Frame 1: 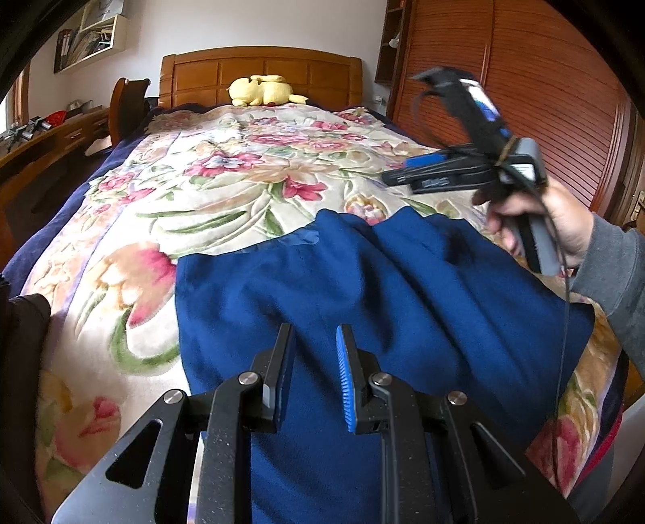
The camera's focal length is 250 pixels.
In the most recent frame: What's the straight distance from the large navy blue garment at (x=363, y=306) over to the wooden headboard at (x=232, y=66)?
about 1.725 m
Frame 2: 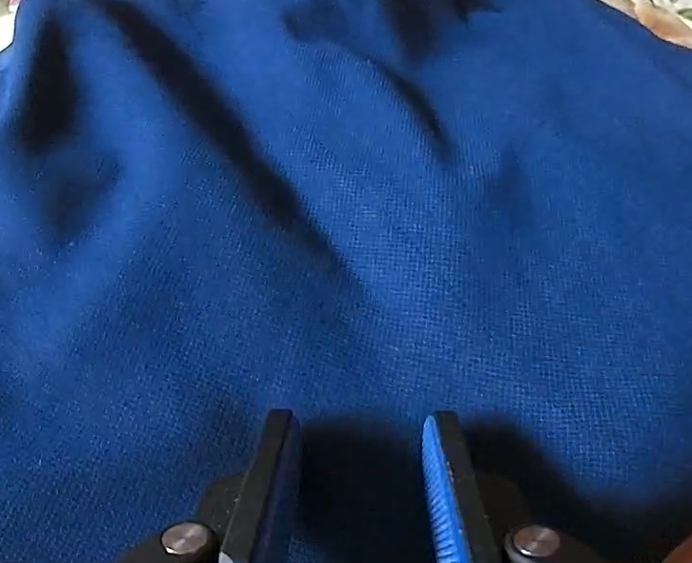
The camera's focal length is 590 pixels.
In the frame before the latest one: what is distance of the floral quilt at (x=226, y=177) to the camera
about 0.482 m
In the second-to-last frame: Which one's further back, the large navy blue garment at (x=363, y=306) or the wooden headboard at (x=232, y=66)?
the wooden headboard
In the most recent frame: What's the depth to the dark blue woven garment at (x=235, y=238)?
about 0.160 m
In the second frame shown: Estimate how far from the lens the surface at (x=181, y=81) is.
about 0.217 m
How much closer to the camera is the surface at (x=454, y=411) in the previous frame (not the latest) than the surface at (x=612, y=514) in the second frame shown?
0.054 m
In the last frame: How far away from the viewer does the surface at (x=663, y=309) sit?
about 0.140 m
